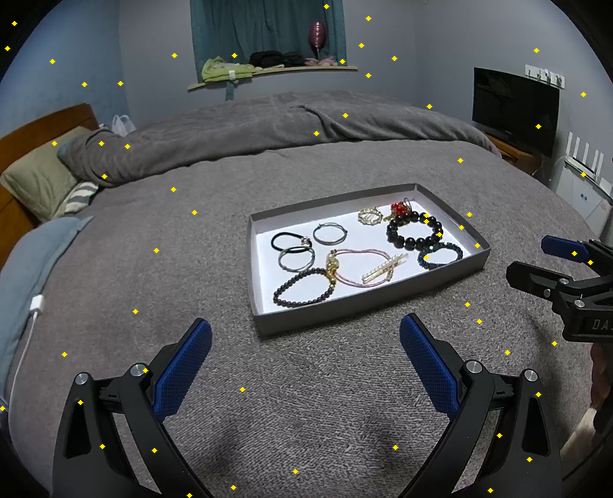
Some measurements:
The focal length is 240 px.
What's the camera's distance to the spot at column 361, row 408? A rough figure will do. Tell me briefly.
About 16 cm.

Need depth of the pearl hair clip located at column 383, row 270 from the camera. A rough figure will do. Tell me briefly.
Depth: 28 cm.

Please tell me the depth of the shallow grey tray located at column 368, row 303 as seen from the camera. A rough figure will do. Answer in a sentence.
I'd say 22 cm.

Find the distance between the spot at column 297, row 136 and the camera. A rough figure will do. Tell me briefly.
70 cm.

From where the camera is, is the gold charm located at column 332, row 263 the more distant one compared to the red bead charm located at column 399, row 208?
No

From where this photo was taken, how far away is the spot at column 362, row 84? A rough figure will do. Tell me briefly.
Depth: 190 cm.

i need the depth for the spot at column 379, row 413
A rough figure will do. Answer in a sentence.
Its depth is about 15 cm.

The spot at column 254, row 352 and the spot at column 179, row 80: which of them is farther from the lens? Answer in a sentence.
I think the spot at column 179, row 80.

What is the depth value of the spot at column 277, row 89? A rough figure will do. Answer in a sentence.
That's 182 cm.

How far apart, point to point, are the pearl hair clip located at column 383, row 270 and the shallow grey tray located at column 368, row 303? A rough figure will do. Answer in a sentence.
That's roughly 7 cm.

